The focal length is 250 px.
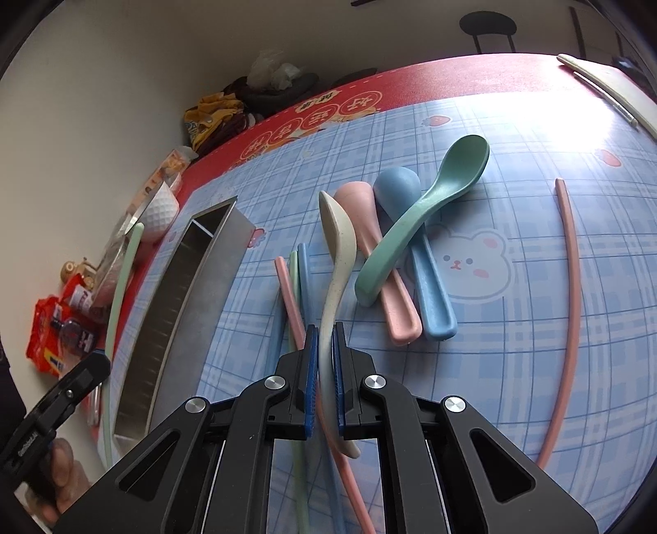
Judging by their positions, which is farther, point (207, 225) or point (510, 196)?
point (207, 225)

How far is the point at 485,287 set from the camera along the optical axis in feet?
0.38

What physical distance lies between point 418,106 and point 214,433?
333mm

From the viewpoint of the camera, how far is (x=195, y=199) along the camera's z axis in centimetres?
44.6

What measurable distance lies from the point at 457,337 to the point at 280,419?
92 millimetres

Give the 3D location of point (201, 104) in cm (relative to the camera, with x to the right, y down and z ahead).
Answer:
(-50.3, -69.2, 78.0)

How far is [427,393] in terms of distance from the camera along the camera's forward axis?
104 millimetres

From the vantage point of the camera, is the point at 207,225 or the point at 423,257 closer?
the point at 423,257

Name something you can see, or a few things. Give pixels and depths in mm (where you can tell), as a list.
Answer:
- lone pink chopstick [574, 308]
- cream spoon [335, 247]: 137 mm

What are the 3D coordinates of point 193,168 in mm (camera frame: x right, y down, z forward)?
(-397, -317, 650)

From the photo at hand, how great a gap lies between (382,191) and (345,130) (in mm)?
168

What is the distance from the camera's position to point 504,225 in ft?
0.40

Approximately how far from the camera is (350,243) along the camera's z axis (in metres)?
0.13

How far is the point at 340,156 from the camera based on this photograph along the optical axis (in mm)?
249

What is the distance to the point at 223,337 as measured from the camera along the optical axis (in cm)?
19.6

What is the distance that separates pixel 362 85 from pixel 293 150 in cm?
20.4

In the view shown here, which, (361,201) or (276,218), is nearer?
(361,201)

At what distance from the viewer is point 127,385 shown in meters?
0.18
